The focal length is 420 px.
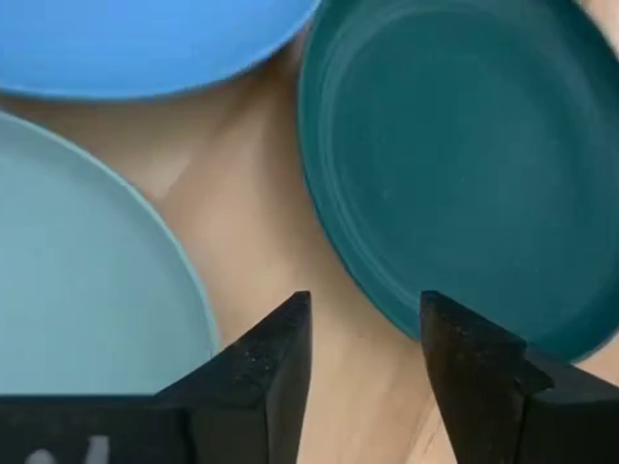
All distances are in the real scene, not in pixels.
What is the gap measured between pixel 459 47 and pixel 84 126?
176 mm

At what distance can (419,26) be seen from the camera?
0.659ft

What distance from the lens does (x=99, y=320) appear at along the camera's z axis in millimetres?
146

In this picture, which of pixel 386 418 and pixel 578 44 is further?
pixel 578 44

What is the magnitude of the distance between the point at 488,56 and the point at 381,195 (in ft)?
0.338

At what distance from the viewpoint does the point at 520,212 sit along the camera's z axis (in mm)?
205

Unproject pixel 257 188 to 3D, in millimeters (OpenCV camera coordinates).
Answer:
(-21, -18, 171)

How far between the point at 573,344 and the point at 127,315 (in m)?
0.186

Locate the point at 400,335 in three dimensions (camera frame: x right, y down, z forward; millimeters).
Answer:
(40, 46, 182)

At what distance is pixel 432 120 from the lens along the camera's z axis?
19.8cm

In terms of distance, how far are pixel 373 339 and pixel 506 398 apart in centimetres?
11.6

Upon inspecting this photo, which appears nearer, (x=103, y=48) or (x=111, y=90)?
(x=111, y=90)

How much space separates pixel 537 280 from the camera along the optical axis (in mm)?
199

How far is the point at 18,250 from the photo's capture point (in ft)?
0.467

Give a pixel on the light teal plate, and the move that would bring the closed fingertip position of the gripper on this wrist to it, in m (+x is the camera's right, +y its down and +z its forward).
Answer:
[38, 258], offset (-0.107, -0.010, 0.035)

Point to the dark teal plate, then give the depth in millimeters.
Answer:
(488,154), 206 millimeters

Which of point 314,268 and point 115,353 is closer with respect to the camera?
point 115,353

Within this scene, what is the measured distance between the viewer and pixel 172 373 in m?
0.151

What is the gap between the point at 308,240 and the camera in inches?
6.90
